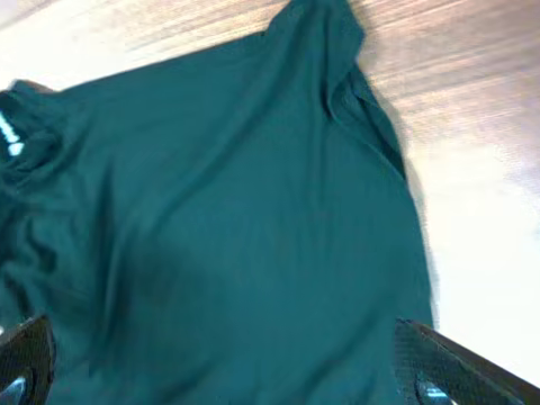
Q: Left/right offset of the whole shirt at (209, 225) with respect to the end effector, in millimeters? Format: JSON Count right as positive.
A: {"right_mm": -24}
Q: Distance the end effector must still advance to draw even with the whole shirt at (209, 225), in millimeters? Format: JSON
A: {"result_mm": 284}
